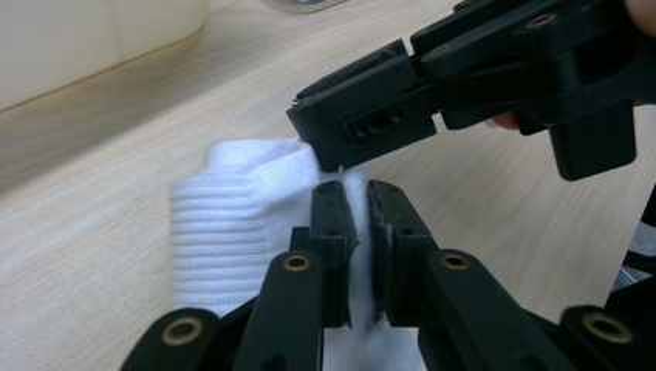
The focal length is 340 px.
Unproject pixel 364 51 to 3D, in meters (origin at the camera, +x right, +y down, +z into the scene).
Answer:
(0.022, -0.081, 0.204)

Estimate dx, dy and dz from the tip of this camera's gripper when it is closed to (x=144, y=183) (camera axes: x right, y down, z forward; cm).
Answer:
(-8.2, -0.8, 1.9)

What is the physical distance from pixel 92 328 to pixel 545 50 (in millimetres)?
149

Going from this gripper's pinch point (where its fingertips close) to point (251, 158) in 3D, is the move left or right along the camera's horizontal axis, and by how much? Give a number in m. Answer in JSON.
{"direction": "left", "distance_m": 0.030}

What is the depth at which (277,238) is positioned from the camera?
3.42 inches

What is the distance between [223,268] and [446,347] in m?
0.05

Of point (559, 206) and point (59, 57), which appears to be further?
point (559, 206)

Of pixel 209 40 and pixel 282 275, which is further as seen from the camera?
pixel 209 40

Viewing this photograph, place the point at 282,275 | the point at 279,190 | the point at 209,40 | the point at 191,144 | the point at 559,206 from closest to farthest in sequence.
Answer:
the point at 282,275
the point at 279,190
the point at 191,144
the point at 209,40
the point at 559,206

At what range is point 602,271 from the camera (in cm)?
20.2

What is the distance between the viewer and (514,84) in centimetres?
7.5

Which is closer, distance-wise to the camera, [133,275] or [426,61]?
[426,61]

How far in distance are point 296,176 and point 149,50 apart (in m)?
0.11

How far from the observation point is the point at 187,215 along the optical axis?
8.2 cm

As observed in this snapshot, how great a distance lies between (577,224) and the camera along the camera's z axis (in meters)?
0.21

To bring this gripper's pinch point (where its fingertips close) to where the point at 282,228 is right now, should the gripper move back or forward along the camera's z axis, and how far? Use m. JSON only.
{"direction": "back", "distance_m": 0.026}

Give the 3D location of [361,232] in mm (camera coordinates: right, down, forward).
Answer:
(9, 13, 92)

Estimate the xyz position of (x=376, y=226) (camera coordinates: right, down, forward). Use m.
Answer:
(0.013, 0.011, 0.087)

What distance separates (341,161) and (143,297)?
0.09m

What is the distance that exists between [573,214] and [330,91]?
198 mm

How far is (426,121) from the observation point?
0.10 metres

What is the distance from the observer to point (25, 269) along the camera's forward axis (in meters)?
0.11

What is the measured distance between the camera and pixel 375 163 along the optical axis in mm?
175

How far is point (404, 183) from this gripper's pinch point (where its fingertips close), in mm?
70

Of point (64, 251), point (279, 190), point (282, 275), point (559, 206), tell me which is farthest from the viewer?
point (559, 206)

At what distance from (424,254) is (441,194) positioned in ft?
0.38

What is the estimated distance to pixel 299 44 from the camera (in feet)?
0.62
